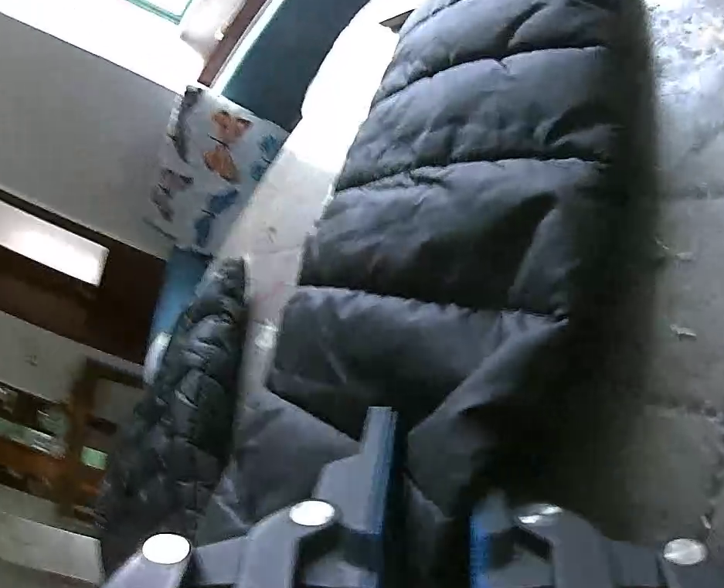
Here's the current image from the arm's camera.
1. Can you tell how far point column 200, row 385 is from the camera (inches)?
12.3 in or so.
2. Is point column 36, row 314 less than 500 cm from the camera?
Yes
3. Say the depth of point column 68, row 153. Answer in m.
That's 1.703 m.
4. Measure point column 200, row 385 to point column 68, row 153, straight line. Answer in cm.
About 193.6 cm apart.
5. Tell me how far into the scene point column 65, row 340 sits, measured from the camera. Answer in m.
Close to 2.418 m.
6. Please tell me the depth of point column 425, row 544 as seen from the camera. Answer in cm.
Point column 425, row 544 sits about 9.3 cm away.
